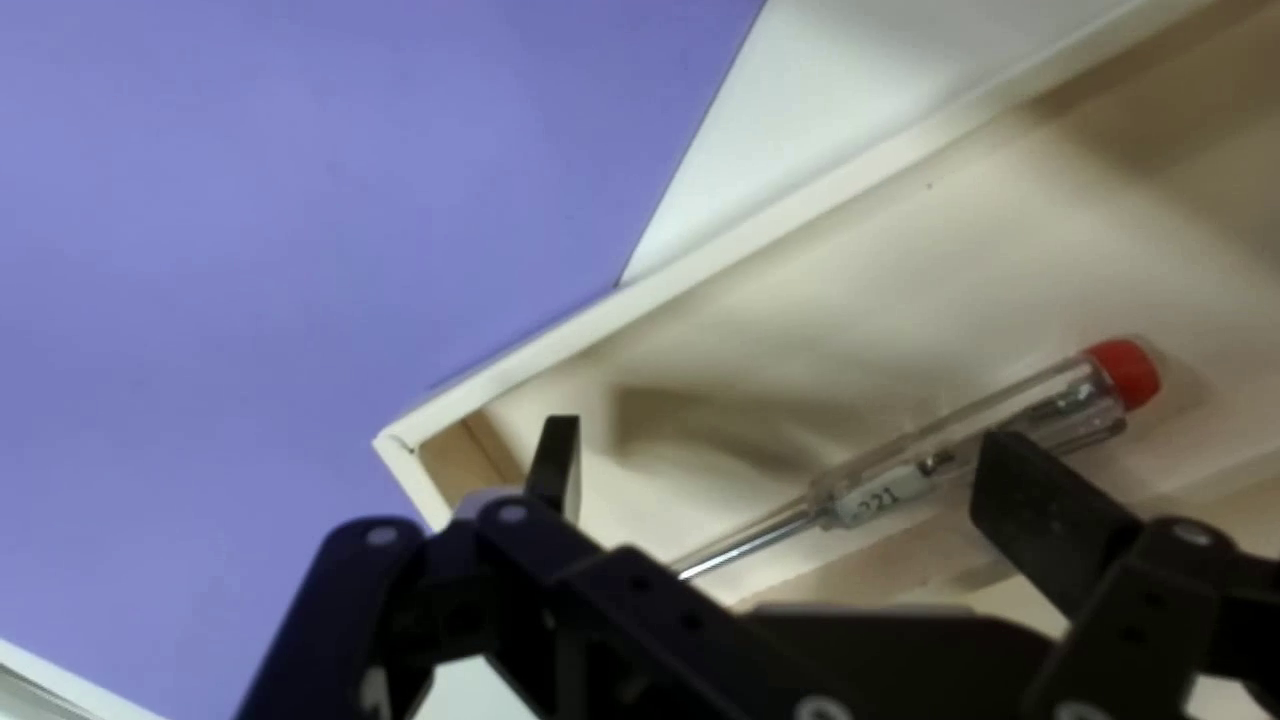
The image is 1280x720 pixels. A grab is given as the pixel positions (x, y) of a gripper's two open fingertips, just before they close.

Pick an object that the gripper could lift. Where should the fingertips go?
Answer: [[512, 285], [599, 395]]

